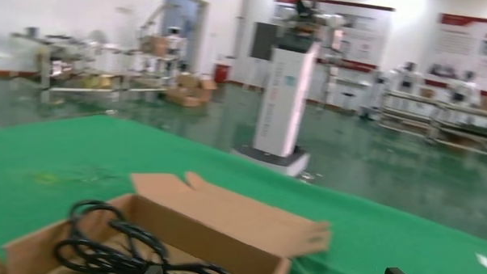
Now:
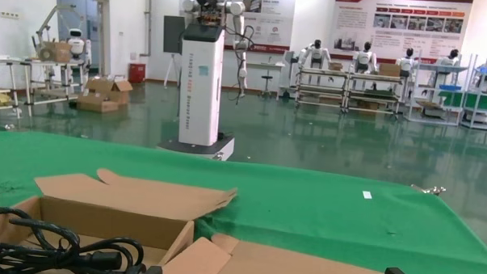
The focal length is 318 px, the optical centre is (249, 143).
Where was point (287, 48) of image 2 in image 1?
[375, 67]
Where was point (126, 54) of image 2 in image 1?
[214, 54]
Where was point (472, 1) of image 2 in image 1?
out of view
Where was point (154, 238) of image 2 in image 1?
[241, 267]
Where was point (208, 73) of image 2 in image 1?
[295, 84]
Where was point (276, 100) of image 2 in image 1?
[355, 120]
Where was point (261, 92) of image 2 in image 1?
[339, 109]
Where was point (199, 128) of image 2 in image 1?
[276, 138]
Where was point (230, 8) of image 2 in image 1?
[327, 21]
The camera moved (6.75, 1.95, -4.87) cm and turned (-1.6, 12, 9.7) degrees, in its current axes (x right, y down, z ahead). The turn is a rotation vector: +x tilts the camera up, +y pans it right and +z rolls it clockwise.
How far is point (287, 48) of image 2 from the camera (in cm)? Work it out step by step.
In image 1: (375, 67)
Lens distortion: small
With the camera's turn undone = (375, 67) rotated by (1.6, -12, -9.7) degrees = (289, 48)
Parallax in x = 289 - 287 = 2 px, too small to triangulate
Depth by eye ≈ 642.0 cm
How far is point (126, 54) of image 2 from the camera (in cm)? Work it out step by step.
In image 1: (214, 54)
Lens distortion: small
With the camera's turn undone = (214, 54) rotated by (1.6, -12, -9.7) degrees = (127, 53)
Parallax in x = 127 - 126 = 1 px, too small to triangulate
Depth by eye ≈ 667.6 cm
